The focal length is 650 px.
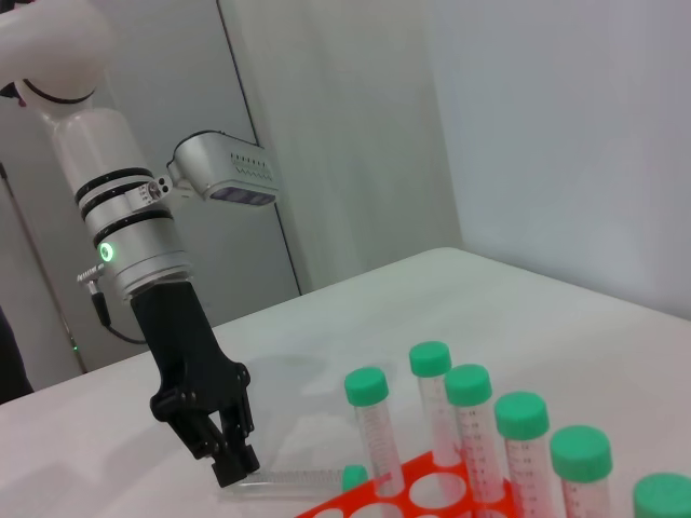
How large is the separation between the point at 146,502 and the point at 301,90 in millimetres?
1221

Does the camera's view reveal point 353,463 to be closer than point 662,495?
No

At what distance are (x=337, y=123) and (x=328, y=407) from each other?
981 millimetres

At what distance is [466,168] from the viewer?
813 mm

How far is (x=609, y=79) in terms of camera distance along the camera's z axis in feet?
1.830

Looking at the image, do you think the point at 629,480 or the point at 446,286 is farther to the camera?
the point at 446,286

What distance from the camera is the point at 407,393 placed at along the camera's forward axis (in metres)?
0.568

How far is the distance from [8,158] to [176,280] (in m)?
1.674

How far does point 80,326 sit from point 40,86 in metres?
1.765

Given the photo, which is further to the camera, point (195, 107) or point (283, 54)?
point (195, 107)

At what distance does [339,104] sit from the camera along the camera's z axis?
1.409 meters

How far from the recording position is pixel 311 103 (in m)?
1.545

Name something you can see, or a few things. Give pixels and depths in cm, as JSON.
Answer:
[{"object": "tube", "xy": [297, 475], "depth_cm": 46.7}]

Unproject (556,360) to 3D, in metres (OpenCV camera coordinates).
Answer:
(0.176, 0.086, 0.567)

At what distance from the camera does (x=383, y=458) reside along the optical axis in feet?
1.107

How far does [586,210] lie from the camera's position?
64.3 cm

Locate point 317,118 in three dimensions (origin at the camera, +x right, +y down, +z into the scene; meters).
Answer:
(-0.082, -0.336, 1.535)

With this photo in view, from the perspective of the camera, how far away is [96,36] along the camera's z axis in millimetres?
433
